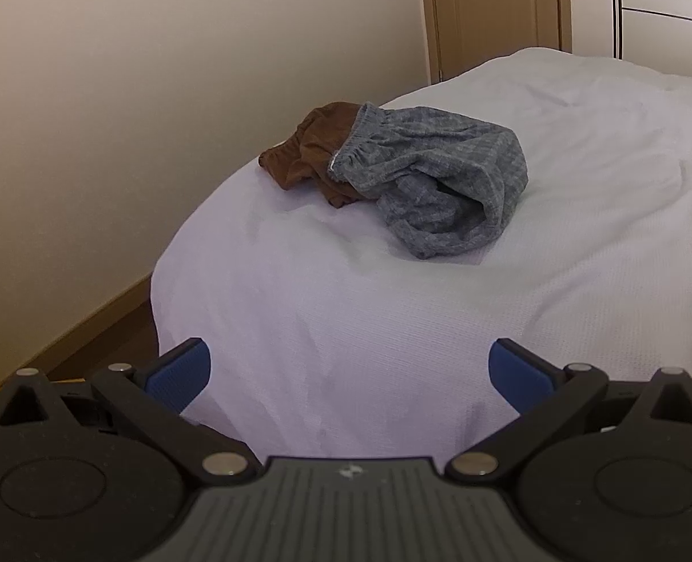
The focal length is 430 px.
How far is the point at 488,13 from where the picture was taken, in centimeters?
199.2 cm
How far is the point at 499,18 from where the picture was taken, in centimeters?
197.4 cm
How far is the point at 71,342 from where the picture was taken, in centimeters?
120.1 cm
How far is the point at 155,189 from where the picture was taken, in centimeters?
133.0 cm
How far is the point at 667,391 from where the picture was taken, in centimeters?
7.8 cm
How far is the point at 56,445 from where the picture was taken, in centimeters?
6.0 cm
